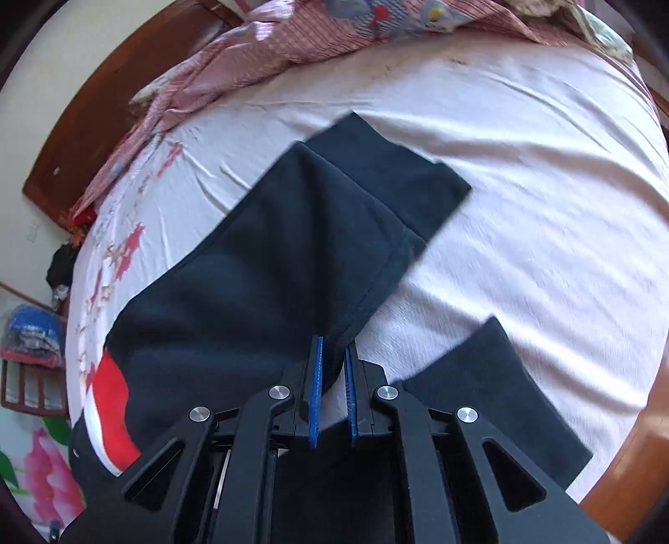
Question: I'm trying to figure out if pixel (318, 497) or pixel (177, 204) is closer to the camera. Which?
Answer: pixel (318, 497)

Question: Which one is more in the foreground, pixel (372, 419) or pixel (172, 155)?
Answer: pixel (372, 419)

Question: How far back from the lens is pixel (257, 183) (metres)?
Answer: 0.208 m

